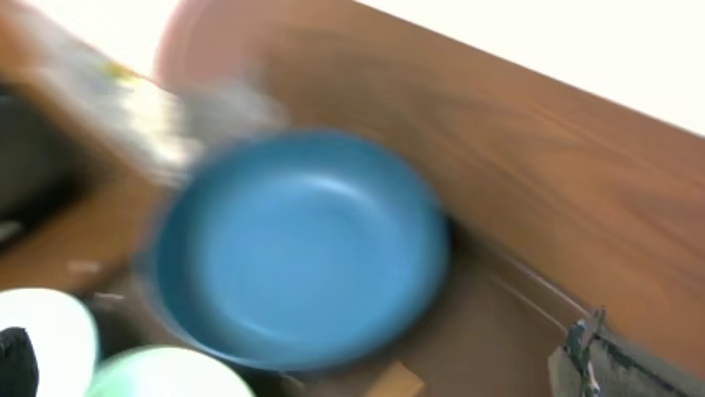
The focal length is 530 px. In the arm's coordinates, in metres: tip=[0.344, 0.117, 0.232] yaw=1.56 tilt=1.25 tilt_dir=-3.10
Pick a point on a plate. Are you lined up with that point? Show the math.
Plate: pixel (300, 246)
Going straight down, the gripper lands: below the image
Offset right in the image ≈ -0.025 m
Offset up in the image ≈ 0.216 m
Image right, in the arm's axes = (cos(yaw), sin(yaw)) = (cos(1.56), sin(1.56)) = (0.011, 1.000)
Image up, in the arm's axes = (-sin(yaw), cos(yaw)) = (-1.000, 0.011)
Move = offset right × image right + offset up × image up = -0.025 × (0.011, 1.000) + 0.216 × (-1.000, 0.011) = (-0.216, -0.023) m
Goal = tip + move = (0.344, 0.117) + (-0.216, -0.023) = (0.128, 0.094) m
Length of the move = √((-0.216)² + (-0.023)²) = 0.217 m
Lined up (within 0.02 m)? 0.217 ≥ 0.02, so no
